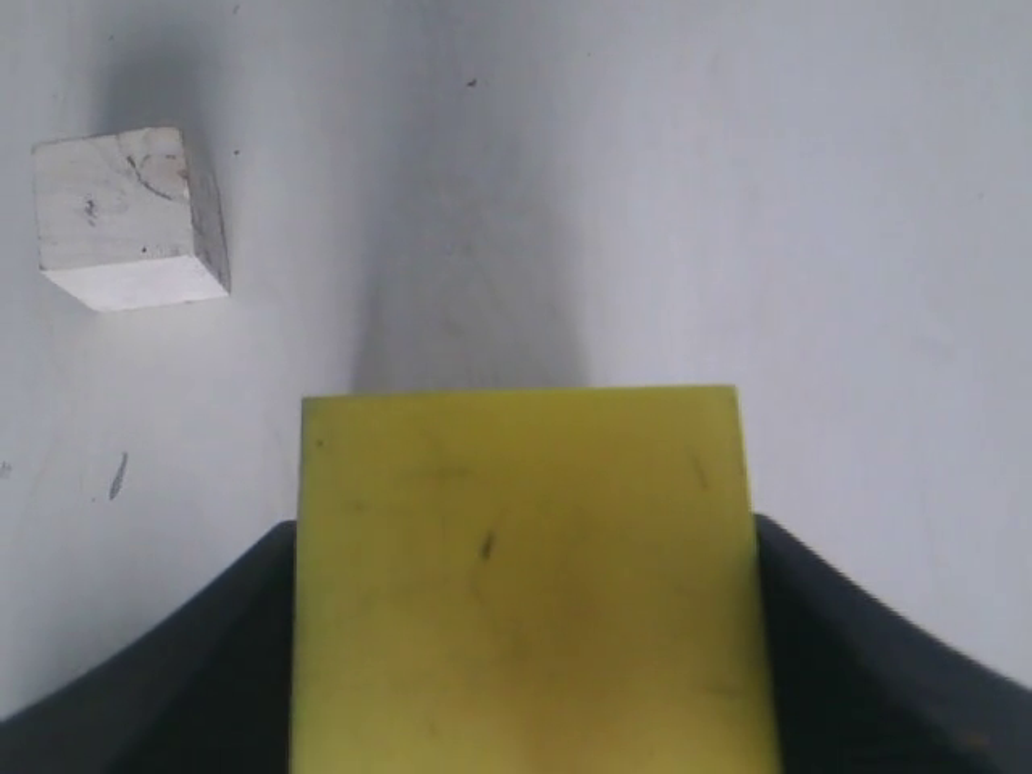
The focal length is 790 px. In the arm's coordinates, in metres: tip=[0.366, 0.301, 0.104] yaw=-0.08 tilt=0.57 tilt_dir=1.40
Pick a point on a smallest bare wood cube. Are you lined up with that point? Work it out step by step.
Smallest bare wood cube: at (126, 202)
Where the gripper would land: (523, 578)
Error right in the picture ≈ -0.104 m
Error up in the picture ≈ 0.094 m
Picture right, in the arm's axes = (cos(yaw), sin(yaw)) = (cos(-0.08), sin(-0.08)) = (0.997, -0.080)
Picture up, in the arm's axes = (-sin(yaw), cos(yaw)) = (0.080, 0.997)
Move = error right × picture right + error up × picture up = -0.104 × (0.997, -0.080) + 0.094 × (0.080, 0.997) = (-0.096, 0.102) m
New position = tip + move = (0.366, 0.301) + (-0.096, 0.102) = (0.270, 0.403) m
Length of the move = √((-0.096)² + 0.102²) = 0.140 m
Lined up (within 0.02 m)? 0.140 ≥ 0.02, so no
